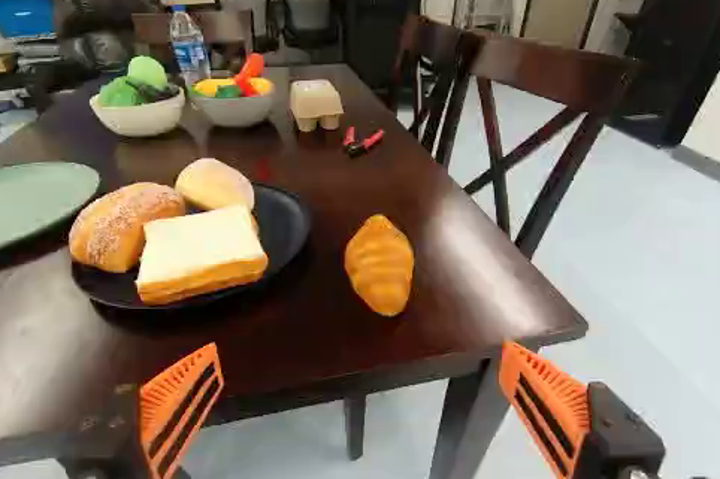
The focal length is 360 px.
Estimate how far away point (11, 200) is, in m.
0.495
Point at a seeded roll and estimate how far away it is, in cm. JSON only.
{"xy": [115, 226], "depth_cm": 36.4}
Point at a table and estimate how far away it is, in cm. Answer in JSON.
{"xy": [466, 272], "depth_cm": 38.3}
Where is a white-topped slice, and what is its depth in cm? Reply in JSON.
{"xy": [200, 246], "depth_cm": 34.4}
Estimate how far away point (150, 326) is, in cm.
32.7
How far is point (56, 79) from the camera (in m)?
2.177
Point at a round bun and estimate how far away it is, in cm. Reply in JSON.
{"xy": [215, 184], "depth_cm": 42.6}
